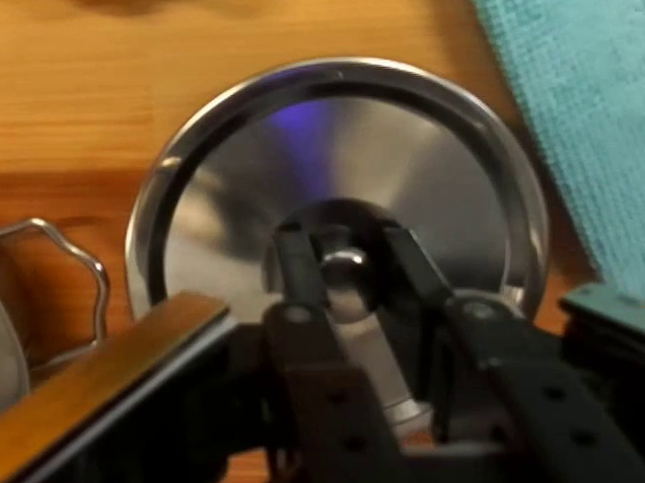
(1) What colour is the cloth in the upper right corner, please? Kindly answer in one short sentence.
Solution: The cloth is turquoise.
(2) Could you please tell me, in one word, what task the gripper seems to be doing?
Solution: Grasping
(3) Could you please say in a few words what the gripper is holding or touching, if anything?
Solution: The knob of a round metal lid
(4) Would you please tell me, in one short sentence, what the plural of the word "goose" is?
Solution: The plural of "goose" is "geese".
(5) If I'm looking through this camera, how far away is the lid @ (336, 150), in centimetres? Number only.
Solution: 17.8
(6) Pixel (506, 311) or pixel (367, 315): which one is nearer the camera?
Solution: pixel (506, 311)
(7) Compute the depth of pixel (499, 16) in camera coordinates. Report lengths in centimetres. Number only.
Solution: 16.3
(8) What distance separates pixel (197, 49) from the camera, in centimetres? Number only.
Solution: 17.8
